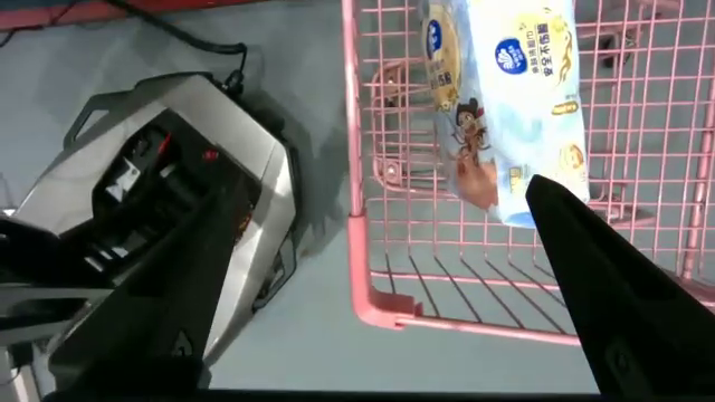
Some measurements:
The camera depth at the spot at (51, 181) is 87.8cm.
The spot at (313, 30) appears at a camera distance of 93.1cm.
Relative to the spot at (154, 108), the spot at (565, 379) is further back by 27.9cm.
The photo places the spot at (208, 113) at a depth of 77.0cm.
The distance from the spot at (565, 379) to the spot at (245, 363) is 99.6cm.
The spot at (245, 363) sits 123.4cm from the camera.
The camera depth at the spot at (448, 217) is 101.0cm.
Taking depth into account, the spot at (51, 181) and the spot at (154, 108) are 34.4cm apart.
